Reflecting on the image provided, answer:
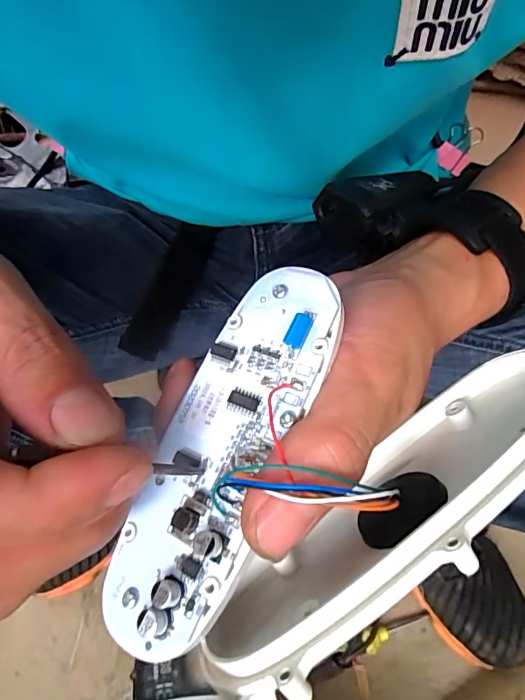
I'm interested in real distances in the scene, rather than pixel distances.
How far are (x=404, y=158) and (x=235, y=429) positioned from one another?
25.7 centimetres

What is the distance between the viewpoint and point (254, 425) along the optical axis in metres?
0.13

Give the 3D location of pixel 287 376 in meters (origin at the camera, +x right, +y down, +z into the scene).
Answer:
(0.007, 0.008, 0.136)

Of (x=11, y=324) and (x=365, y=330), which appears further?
(x=365, y=330)

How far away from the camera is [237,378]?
0.466 ft

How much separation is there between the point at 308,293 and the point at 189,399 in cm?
4.9

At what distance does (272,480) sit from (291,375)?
0.03m

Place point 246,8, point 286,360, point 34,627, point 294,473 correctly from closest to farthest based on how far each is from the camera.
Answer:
point 294,473 → point 286,360 → point 246,8 → point 34,627

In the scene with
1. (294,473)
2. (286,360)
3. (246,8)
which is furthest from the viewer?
(246,8)

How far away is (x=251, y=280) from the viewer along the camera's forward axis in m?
0.36

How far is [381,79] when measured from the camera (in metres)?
0.21

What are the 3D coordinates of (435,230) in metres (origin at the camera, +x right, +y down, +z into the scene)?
(0.079, -0.054, 0.215)

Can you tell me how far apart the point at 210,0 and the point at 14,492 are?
199 mm

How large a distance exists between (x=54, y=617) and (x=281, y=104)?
58.8cm

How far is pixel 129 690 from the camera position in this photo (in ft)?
1.62

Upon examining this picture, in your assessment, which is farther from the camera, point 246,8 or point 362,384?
point 246,8

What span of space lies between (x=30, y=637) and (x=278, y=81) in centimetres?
61.3

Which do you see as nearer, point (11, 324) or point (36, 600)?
point (11, 324)

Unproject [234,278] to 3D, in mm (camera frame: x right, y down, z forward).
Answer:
(-22, -55, 364)

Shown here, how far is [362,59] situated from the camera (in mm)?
201

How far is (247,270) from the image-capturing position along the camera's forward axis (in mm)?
358

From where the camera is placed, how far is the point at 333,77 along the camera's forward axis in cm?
20.6

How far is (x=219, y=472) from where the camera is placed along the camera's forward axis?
132 mm
